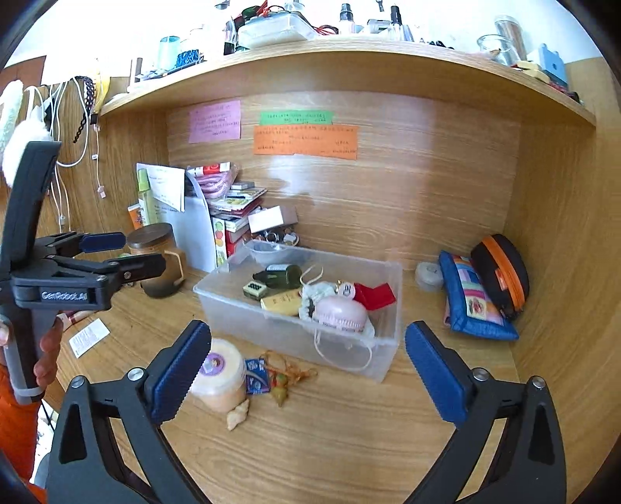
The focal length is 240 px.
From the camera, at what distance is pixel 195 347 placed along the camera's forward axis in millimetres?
86

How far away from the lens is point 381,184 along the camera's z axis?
0.412 meters

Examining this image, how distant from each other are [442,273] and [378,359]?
0.244m

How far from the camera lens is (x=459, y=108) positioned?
0.292 meters

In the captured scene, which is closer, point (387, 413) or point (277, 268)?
point (387, 413)

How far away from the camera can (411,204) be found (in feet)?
1.344

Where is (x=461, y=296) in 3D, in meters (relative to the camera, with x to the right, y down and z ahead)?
(0.229, 0.057, 0.298)

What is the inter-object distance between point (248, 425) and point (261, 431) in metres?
0.015

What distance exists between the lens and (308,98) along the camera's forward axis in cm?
36.8

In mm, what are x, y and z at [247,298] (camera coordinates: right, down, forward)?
(-100, 69, 389)

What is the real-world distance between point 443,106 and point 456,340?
387mm

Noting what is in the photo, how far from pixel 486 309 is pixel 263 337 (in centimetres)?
31.7

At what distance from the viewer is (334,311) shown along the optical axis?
0.254 metres

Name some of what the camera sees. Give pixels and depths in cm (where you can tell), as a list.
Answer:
- shell (237, 416): 19.9 cm
- blue pouch (474, 299): 28.6 cm
- small white jar (426, 276): 40.7 cm
- blue packet (256, 381): 24.7 cm
- round cream jar (221, 374): 19.4 cm
- clear plastic bin (378, 368)

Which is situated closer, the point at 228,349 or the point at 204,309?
the point at 228,349

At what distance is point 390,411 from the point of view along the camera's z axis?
21.5cm

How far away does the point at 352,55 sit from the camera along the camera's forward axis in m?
0.170
